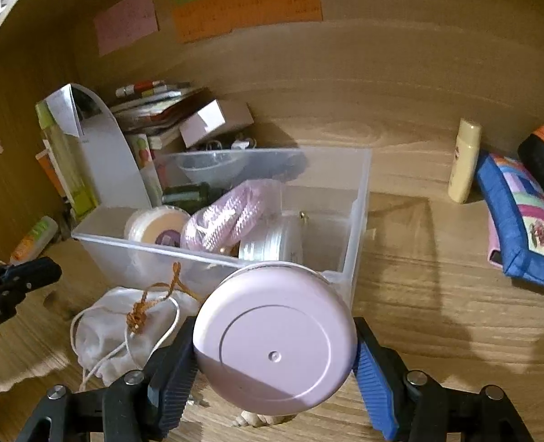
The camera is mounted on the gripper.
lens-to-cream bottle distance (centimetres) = 25.8
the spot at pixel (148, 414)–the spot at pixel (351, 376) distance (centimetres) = 14.4
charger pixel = Charger not visible
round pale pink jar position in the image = (274, 338)
